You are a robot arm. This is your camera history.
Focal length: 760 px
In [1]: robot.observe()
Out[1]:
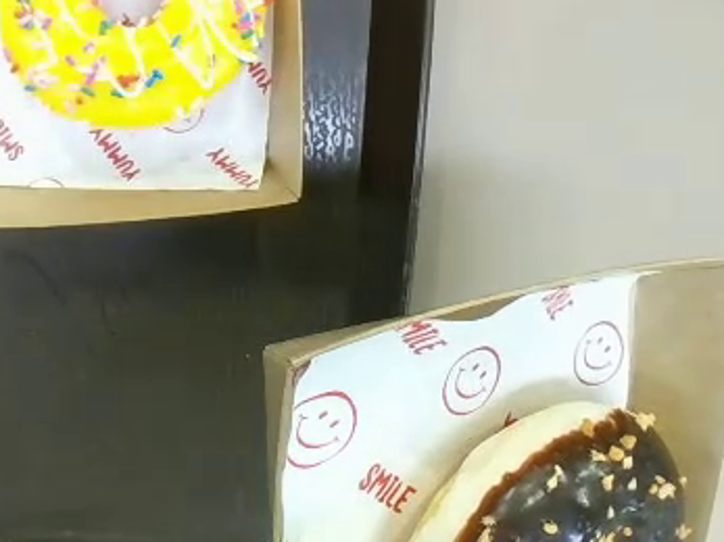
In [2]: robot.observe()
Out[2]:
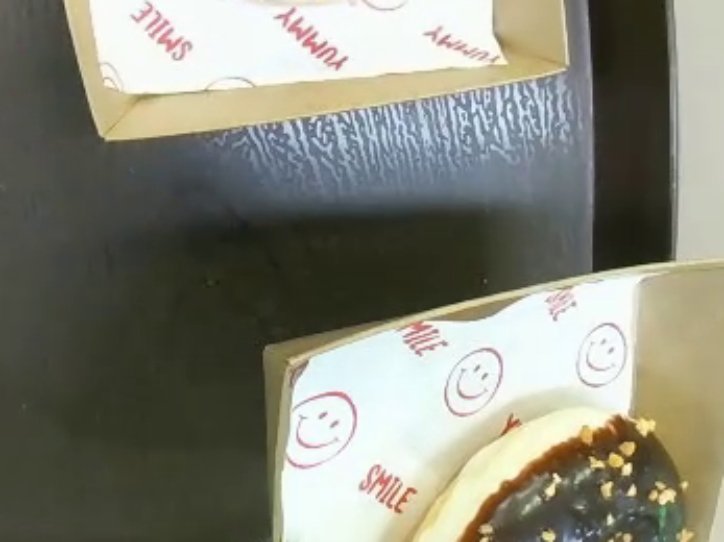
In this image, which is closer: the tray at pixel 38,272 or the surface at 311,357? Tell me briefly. Looks like the surface at 311,357.
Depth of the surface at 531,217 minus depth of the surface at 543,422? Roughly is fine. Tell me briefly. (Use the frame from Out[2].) Roughly 0.08 m.
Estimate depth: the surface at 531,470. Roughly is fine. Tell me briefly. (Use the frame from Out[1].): 0.16 m or so.
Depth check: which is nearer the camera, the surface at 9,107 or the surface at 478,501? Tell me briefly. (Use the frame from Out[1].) the surface at 478,501
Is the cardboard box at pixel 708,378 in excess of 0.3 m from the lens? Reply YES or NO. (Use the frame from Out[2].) NO.
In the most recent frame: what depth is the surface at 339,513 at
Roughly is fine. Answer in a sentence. It's roughly 0.15 m from the lens.
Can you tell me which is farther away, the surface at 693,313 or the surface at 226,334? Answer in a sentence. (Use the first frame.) The surface at 226,334 is further away.
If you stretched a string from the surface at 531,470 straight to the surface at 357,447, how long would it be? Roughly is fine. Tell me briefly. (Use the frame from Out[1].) Around 0.04 m, point to point.
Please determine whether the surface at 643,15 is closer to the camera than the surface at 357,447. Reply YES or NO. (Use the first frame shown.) NO.
